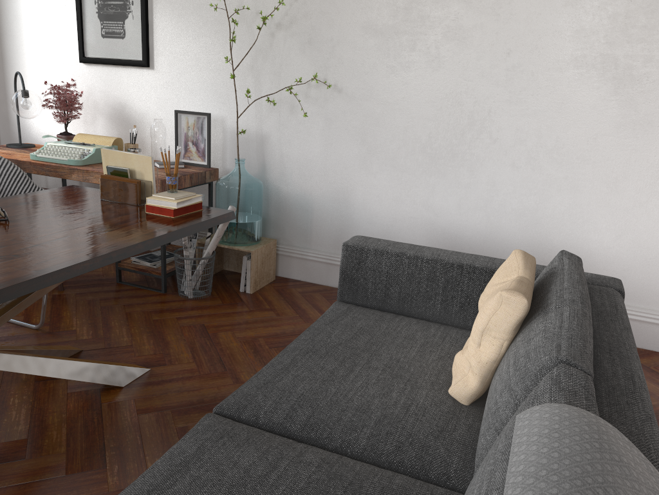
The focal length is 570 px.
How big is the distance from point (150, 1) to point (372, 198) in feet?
6.93

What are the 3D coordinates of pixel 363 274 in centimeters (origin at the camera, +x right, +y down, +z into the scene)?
(16, 7, 272)

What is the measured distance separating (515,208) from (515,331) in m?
1.83

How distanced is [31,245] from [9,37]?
3.44 m

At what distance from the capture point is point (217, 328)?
323 centimetres

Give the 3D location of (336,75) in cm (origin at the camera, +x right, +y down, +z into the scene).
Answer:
(4, -118, 365)

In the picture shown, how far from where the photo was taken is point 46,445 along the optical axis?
215cm

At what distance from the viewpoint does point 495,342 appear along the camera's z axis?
1.81m

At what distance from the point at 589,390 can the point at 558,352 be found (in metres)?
0.17

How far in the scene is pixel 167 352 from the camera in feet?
9.58

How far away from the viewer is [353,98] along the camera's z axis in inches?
144

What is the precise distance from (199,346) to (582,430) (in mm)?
2285

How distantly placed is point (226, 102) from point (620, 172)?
100 inches

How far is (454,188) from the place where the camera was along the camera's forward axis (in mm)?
3552

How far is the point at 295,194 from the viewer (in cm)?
398

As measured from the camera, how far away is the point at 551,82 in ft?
10.5

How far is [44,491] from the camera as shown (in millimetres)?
1915

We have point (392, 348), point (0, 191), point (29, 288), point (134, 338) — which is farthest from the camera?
point (0, 191)

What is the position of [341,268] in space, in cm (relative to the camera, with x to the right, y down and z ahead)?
(6, 4, 276)

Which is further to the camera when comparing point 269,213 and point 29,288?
point 269,213

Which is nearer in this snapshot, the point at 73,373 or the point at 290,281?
the point at 73,373

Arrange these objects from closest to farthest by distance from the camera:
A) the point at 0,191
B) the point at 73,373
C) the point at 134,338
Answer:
the point at 73,373, the point at 134,338, the point at 0,191

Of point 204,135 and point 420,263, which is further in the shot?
point 204,135
